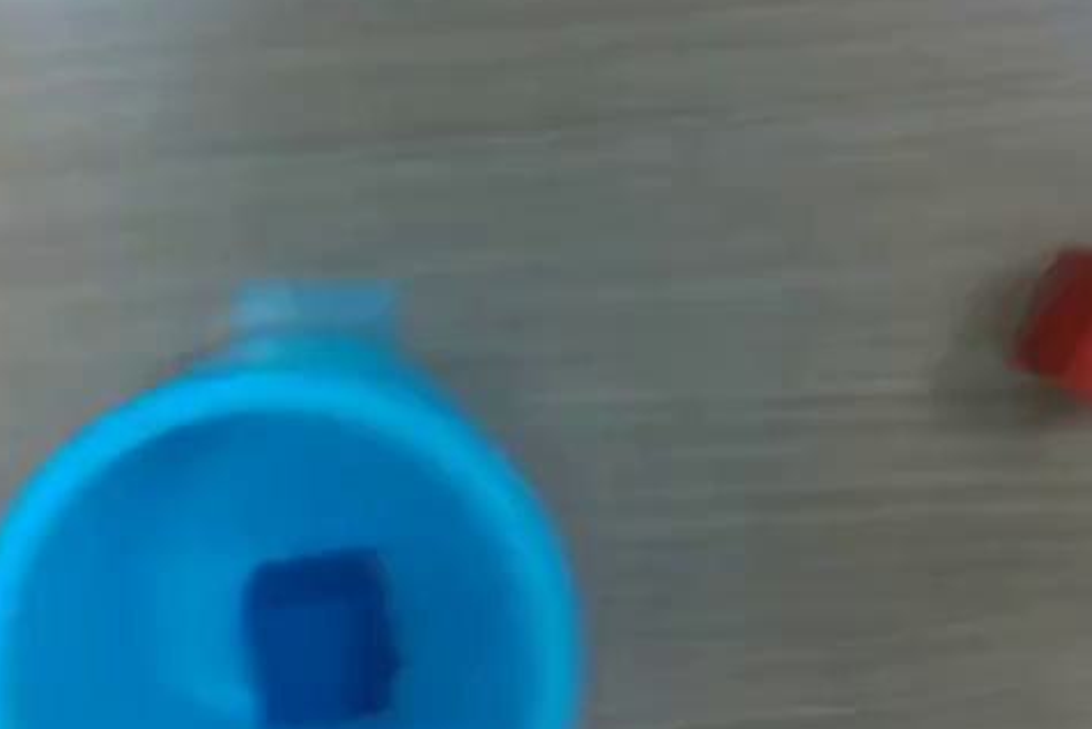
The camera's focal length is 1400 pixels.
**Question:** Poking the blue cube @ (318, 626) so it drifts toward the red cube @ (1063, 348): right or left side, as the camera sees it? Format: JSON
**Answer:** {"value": "left"}

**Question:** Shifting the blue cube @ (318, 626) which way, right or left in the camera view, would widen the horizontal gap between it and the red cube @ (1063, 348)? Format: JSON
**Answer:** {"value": "left"}

